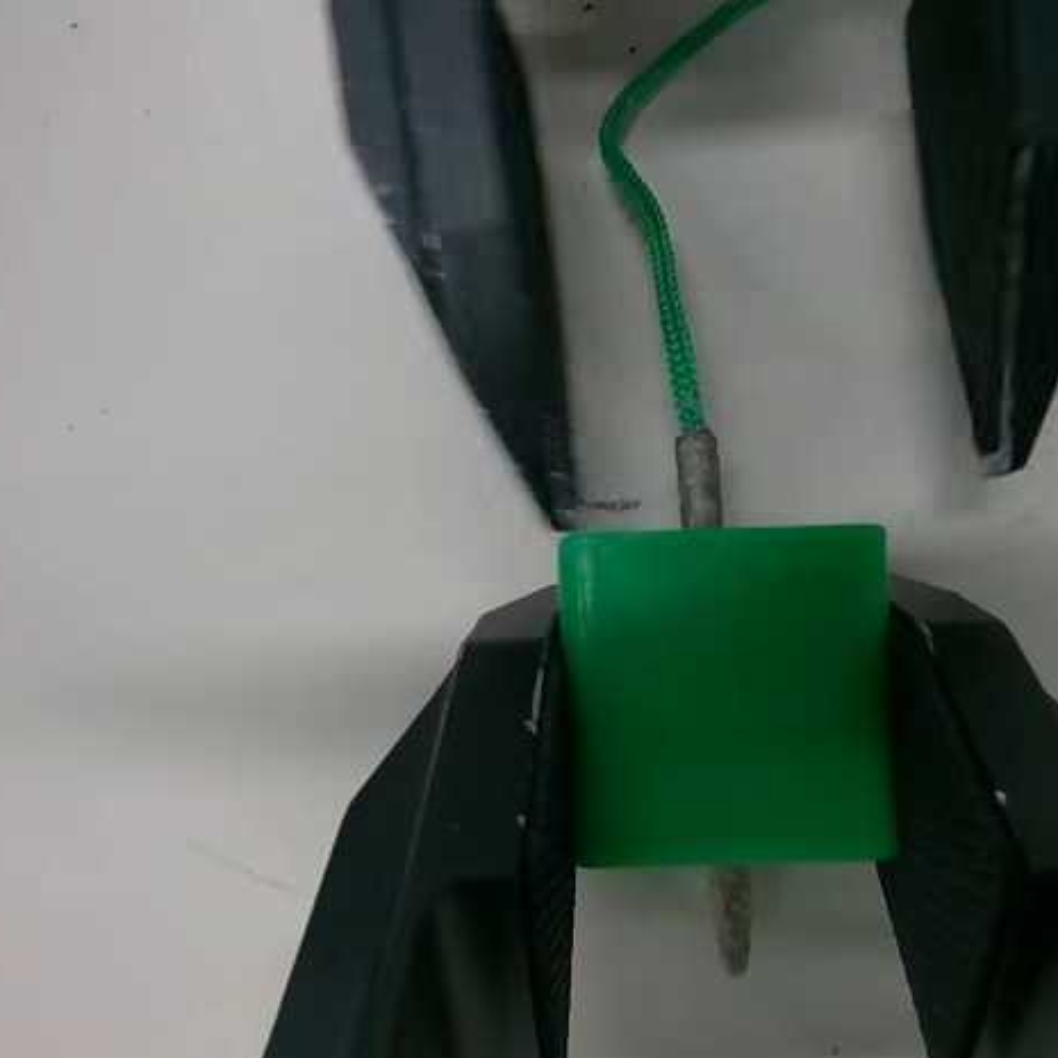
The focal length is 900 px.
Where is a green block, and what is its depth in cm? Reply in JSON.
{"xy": [722, 649], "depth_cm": 7.6}
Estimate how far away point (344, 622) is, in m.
0.10
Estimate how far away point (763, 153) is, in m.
0.11
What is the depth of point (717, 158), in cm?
11.0
